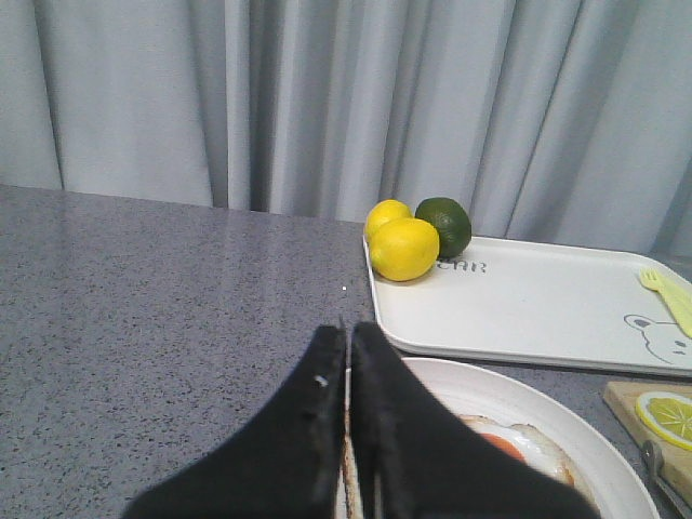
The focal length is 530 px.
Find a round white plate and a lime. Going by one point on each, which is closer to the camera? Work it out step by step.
Round white plate: at (469, 389), depth ≈ 37.3 cm
Lime: at (448, 216), depth ≈ 60.1 cm
Comparison: 37.3 < 60.1
Closer: round white plate
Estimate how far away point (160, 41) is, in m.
0.63
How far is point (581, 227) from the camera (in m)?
0.80
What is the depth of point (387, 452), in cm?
6.9
